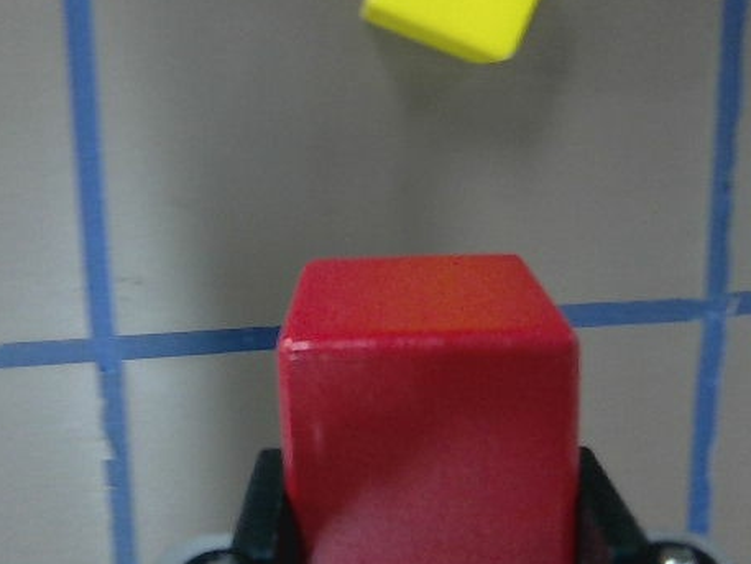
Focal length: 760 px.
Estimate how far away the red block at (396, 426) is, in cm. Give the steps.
True size ≈ 4.9 cm
Edge pixels: (283, 430), (576, 422)
Apparent size = √((576 - 283)² + (430 - 422)²) = 293 px
Depth = focal length · true size / apparent size = 760 · 4.9 / 293 = 12.7 cm
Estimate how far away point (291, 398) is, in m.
0.127
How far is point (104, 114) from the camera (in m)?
0.285
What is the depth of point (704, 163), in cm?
29.8
